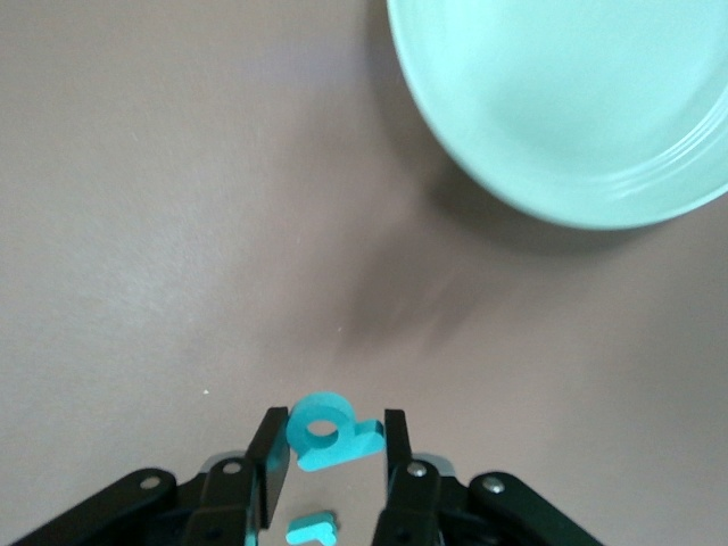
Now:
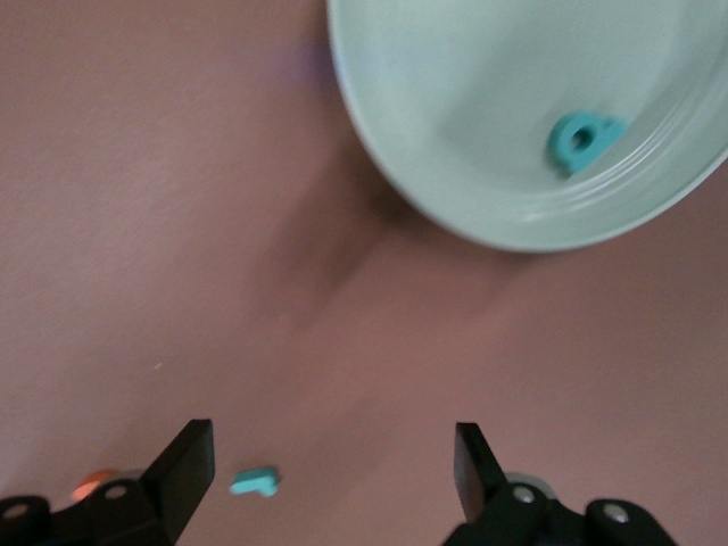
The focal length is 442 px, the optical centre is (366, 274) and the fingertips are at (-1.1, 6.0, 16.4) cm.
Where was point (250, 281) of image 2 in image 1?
[305, 289]
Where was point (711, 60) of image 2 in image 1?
out of view
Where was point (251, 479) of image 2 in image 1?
[309, 526]
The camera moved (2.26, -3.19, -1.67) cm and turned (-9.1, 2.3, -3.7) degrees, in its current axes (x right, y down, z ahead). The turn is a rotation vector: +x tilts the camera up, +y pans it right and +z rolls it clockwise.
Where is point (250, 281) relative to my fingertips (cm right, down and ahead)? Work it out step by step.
In image 1: (305, 289)
Lens distortion: small
With the camera's turn undone = (305, 289) rotated by (9.1, -2.3, 3.7) degrees = (288, 214)
Shift in y = 214 − 281 = -67 px
Pixels from centre = 214 − 274 = -60 px
Depth = (focal length × move down − pixels from centre × move ahead) ÷ shift = (442 × (-3.19) − (-60) × (-1.67)) ÷ (-67) = (-1409.98 − 100.2) ÷ (-67) = -1510.18 ÷ (-67) = 22.5 cm
Right of the camera = (x − centre x) × depth ÷ focal length = (250 − 366) × 22.5 ÷ 442 = -5.9 cm
Down from the camera = (y − centre y) × depth ÷ focal length = (281 − 274) × 22.5 ÷ 442 = 0.4 cm
From the fingertips = (right, down, depth) − fingertips = (-5.9, 0.4, 22.5) − (-1.1, 6.0, 16.4) = (-4.8, -5.6, 6.1) cm
Would the fingertips close on that exact spot? no
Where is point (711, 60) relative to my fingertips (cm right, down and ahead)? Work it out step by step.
In image 1: out of view, so can't triangulate
Estimated depth ≈ 20.0 cm
Right of the camera ≈ 15.8 cm
Down from the camera ≈ -9.8 cm
From the fingertips = (right, down, depth) − fingertips = (15.8, -9.8, 20.0) − (-1.1, 6.0, 16.4) = (16.9, -15.8, 3.6) cm
Would the fingertips close on that exact spot? no
